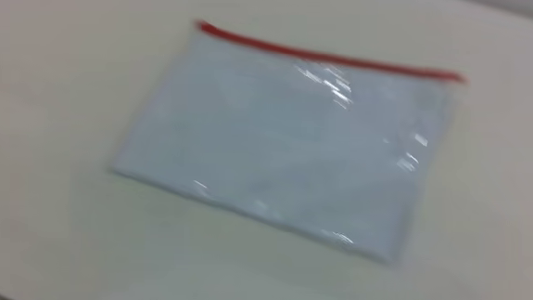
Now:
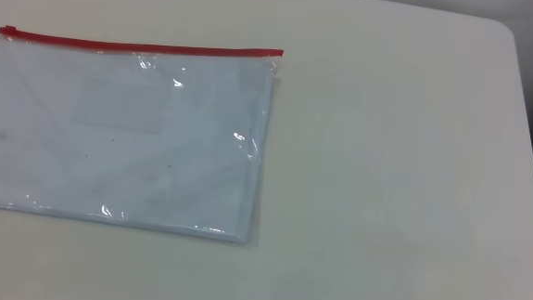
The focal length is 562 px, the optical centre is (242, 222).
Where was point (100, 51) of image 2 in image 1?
[282, 55]
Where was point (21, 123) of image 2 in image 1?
[202, 115]
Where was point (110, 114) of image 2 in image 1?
[281, 119]
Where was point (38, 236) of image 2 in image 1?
[201, 223]
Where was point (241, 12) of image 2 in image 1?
[427, 31]
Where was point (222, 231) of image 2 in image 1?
[369, 252]
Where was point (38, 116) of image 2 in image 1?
[217, 111]
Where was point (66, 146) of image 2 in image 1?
[237, 143]
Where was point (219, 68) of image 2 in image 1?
[394, 87]
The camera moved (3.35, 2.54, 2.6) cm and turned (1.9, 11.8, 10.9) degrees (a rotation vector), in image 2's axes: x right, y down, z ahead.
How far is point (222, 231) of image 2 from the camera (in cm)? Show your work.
Same point in image 1: (369, 252)
Lens distortion: small
Without the rotation = (369, 252) rotated by (-1.9, -11.8, -10.9) degrees = (257, 257)
Shift in x = 257 - 222 = 35 px
Pixels from centre = 257 - 242 = 15 px
Depth = (focal length × move right - pixels from centre × move ahead) / shift = (562 × 3.35 - 15 × 2.6) / 35 = (1882.7 - 39) / 35 = 1843.7 / 35 = 52.7 cm
